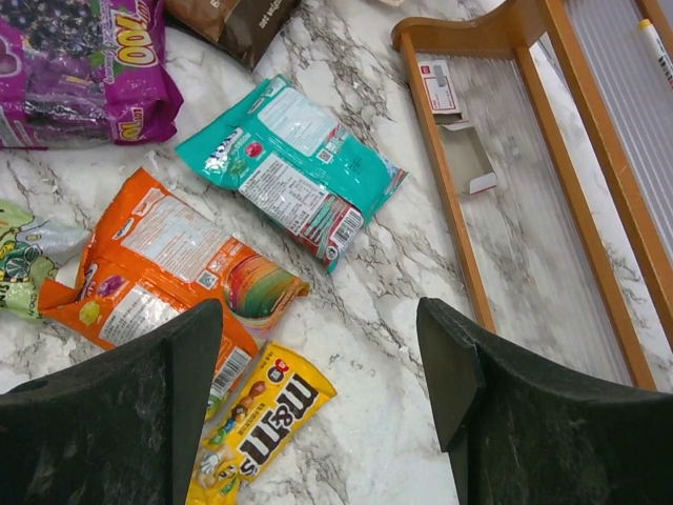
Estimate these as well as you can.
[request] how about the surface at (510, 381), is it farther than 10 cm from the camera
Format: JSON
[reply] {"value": false}
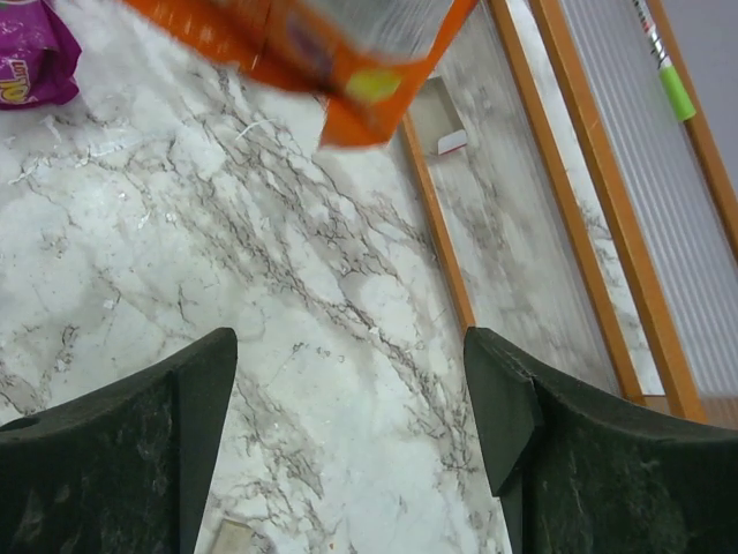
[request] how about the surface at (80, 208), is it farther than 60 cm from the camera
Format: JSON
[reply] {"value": false}
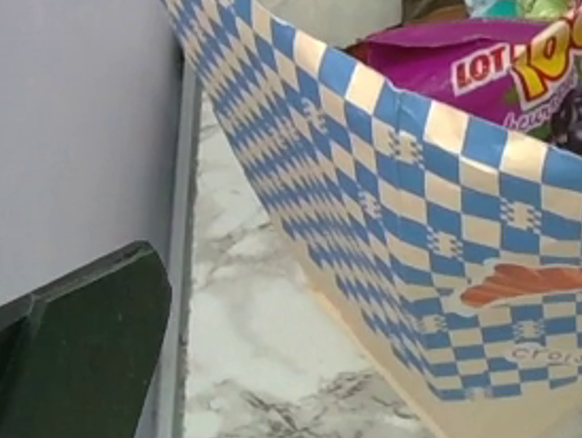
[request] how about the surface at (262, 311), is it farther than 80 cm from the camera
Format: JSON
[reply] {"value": false}
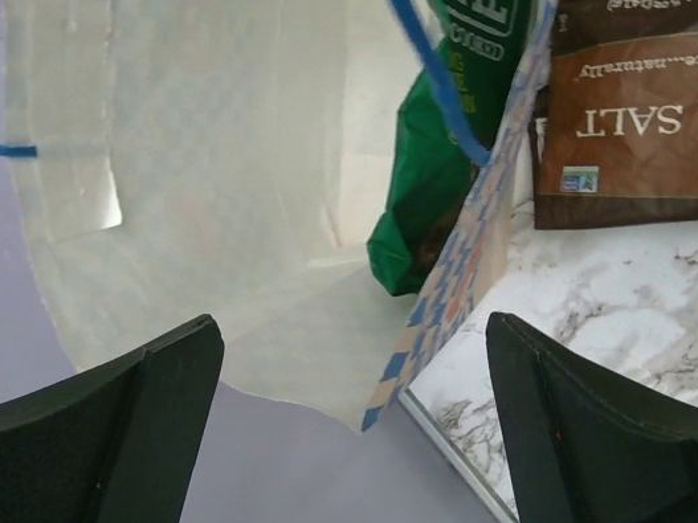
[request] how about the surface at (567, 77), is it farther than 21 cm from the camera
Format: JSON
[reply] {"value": true}
